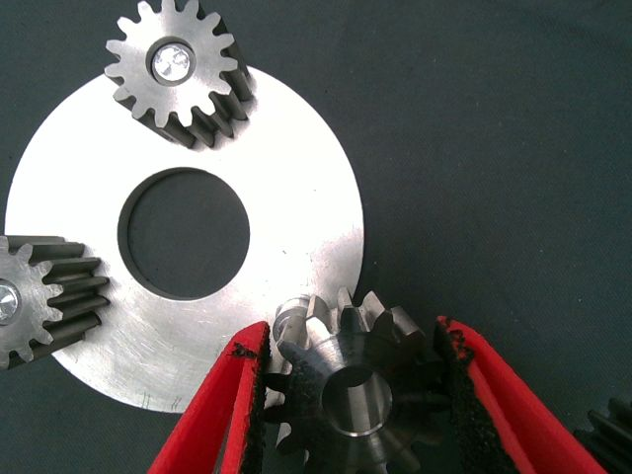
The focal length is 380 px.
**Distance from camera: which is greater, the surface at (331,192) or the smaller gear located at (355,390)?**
the surface at (331,192)

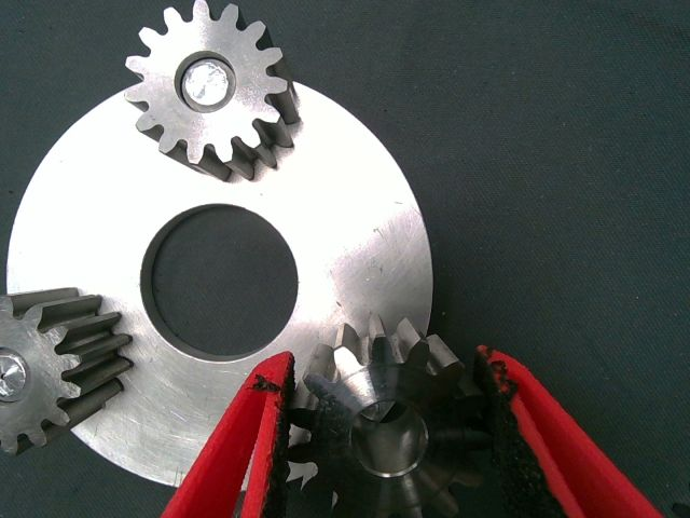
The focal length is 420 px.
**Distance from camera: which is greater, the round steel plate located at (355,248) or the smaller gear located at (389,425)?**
the round steel plate

